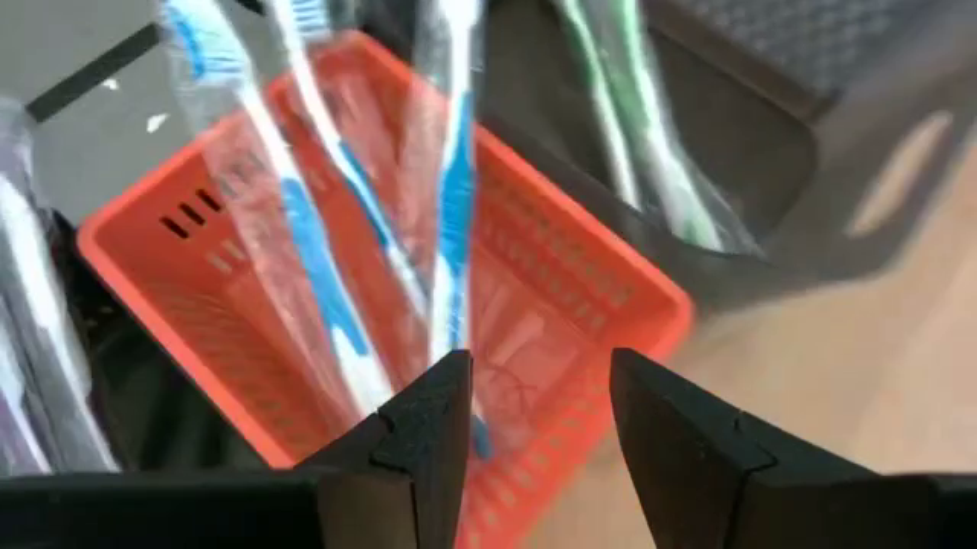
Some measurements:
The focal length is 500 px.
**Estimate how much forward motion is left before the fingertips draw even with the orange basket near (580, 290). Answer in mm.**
approximately 68 mm

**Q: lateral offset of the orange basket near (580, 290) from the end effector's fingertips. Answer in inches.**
right 0.8 in

